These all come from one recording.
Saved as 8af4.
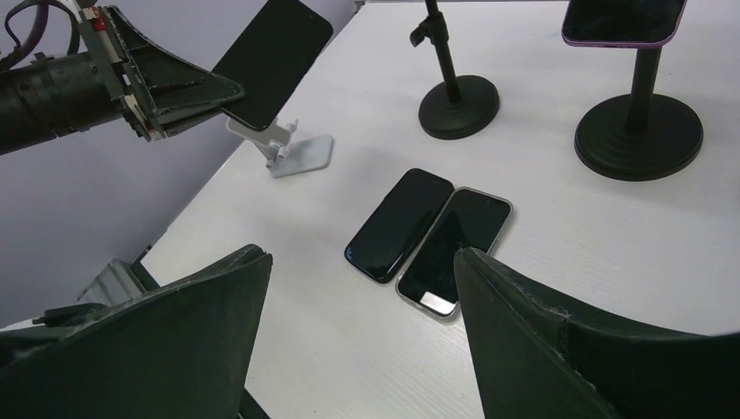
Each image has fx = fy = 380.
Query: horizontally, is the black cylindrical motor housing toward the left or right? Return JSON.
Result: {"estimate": "left"}
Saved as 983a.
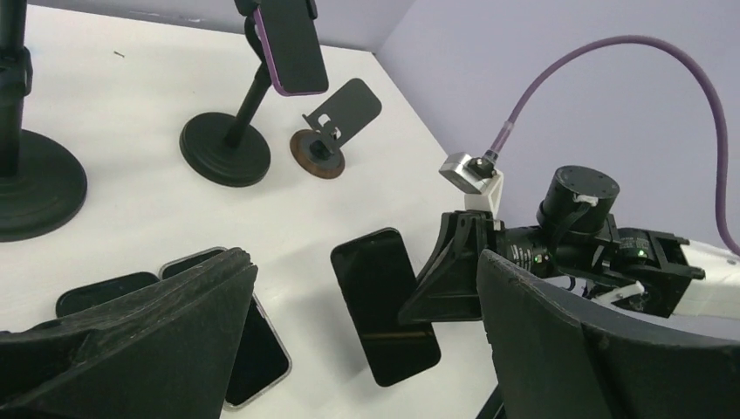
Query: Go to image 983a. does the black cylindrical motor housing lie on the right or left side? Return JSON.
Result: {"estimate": "right"}
